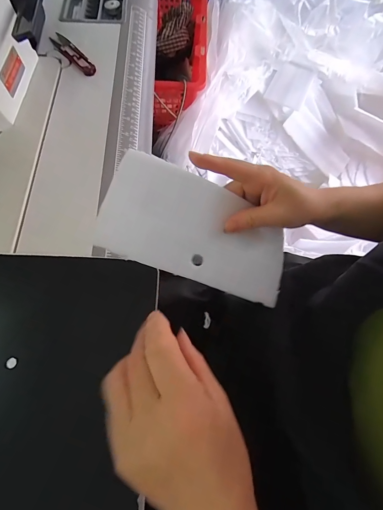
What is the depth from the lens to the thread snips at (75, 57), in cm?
39.4
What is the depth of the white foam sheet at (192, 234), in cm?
27.8
